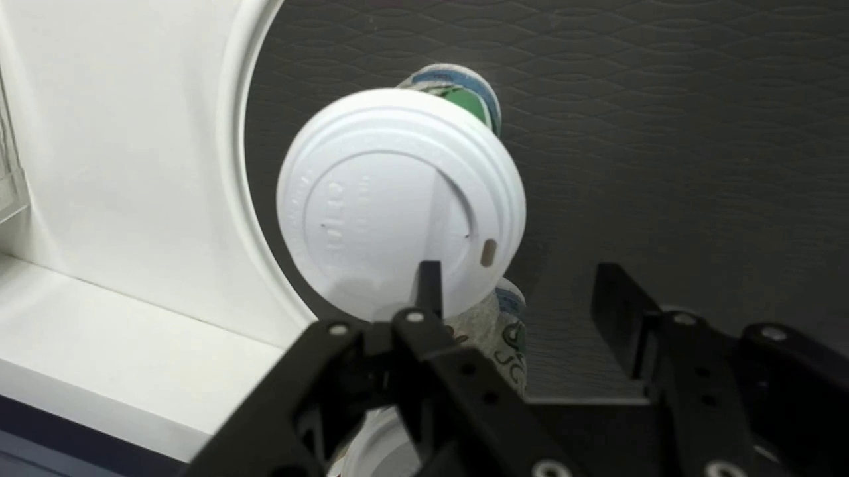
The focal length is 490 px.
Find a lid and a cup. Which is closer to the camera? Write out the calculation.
Lid: pixel (385, 212), depth ≈ 16.2 cm
Cup: pixel (457, 89), depth ≈ 22.2 cm
Compare the depths: 16.2 < 22.2
Closer: lid
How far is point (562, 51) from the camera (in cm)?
23.6
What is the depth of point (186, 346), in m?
0.488
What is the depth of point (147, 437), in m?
0.480
